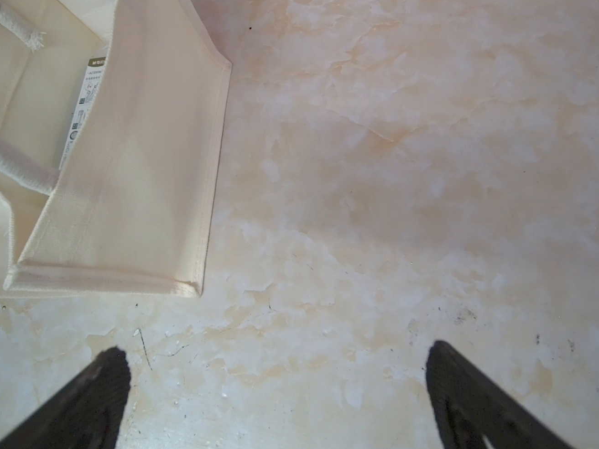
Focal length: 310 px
How far off are the gripper fingertips from the bag at 22,228? Tell me briefly. Answer: Distance is 15.8 cm.
